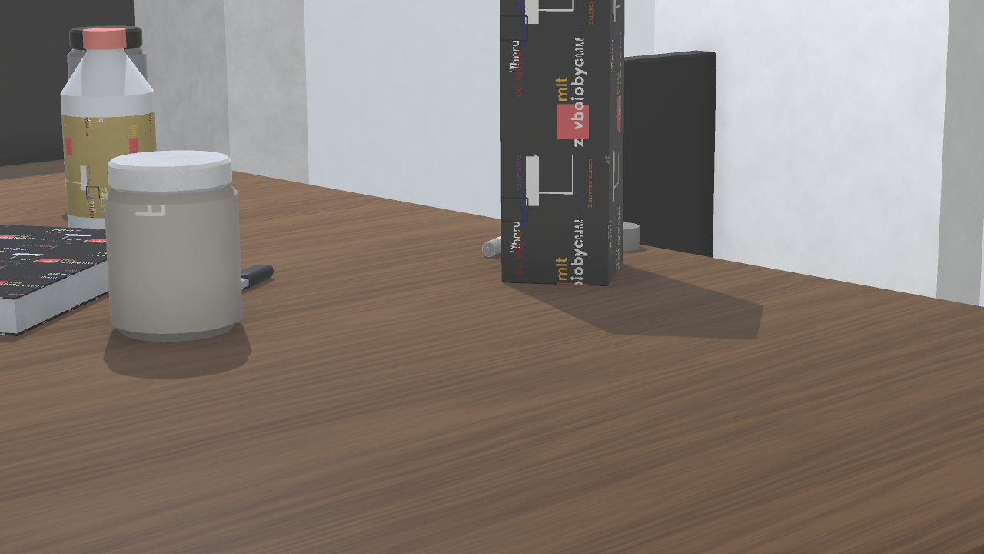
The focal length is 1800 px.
Prompt: Need to know how much deeper the bottle @ <102, 122> is than the jar @ <173, 245>. Answer in cm. Answer in a sentence.
Response: Behind the jar @ <173, 245>, at a greater camera distance, sits the bottle @ <102, 122>, by 29.7cm.

Prompt: Identify the one closer to the camera: the spot at <530, 224> or the spot at <68, 362>. Answer in a sentence.
Response: Of the spot at <530, 224> and the spot at <68, 362>, the one in front from the camera's view is the spot at <68, 362>.

Prompt: Out of the spot at <633, 217> and the spot at <410, 282>, which is closer in? Answer in a sentence.
Response: Of the spot at <410, 282> and the spot at <633, 217>, the one nearer the lens is the spot at <410, 282>.

Prompt: The USB stick @ <255, 275> or the spot at <629, 210>, farther from camera? Answer in a sentence.
Response: Comparing the spot at <629, 210> and the USB stick @ <255, 275>, the more distant object is the spot at <629, 210>.

Prompt: Could you estimate how far the spot at <44, 315> is from the camera? Answer in cm. Answer in a sentence.
Response: The distance between the lens and the spot at <44, 315> is 102.5cm.

